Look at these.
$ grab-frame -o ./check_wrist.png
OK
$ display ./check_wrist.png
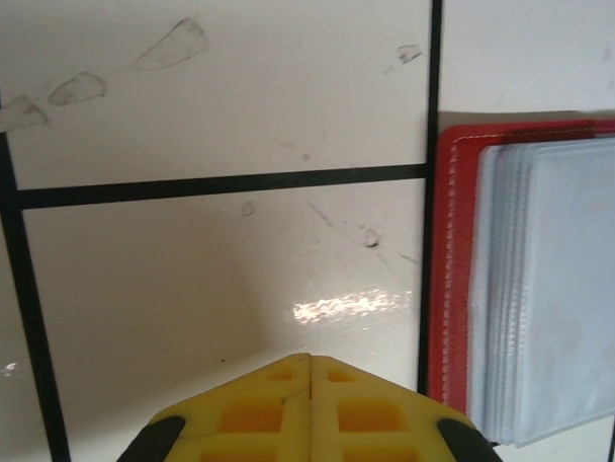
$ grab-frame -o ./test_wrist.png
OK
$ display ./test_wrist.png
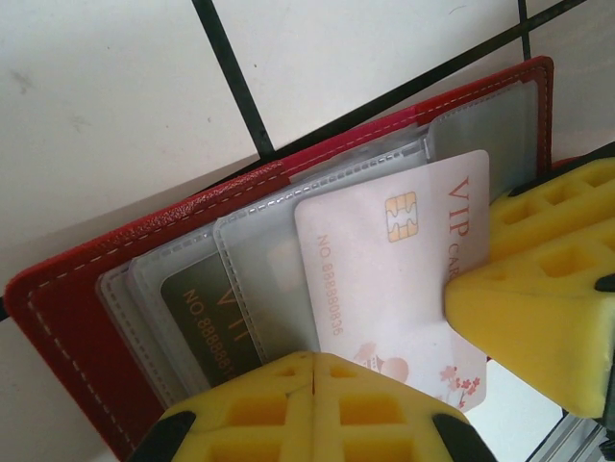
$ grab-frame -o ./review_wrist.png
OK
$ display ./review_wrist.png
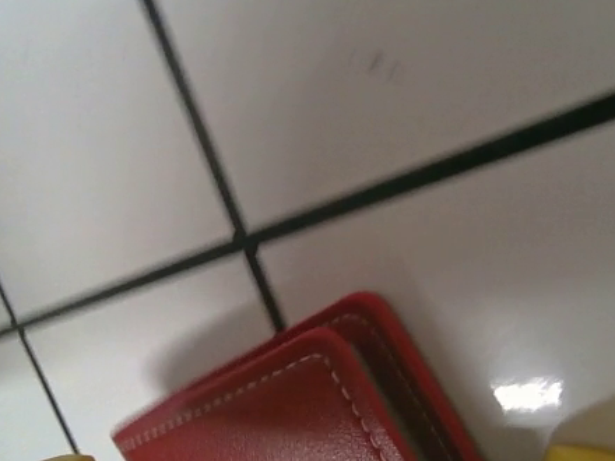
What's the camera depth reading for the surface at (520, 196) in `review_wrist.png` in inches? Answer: 3.3
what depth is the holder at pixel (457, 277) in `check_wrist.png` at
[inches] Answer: 4.5
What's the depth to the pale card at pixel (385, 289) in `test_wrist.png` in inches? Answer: 3.9
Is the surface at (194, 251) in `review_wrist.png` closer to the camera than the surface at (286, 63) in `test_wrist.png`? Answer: no
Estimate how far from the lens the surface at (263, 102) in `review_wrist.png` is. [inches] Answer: 4.0
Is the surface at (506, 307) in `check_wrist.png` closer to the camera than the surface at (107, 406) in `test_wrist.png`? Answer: no
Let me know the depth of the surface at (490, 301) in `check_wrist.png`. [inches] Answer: 4.6
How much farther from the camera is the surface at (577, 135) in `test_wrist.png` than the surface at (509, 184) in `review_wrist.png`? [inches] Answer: 2.7
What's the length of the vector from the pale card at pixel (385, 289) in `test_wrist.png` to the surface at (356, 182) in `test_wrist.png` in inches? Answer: 1.2
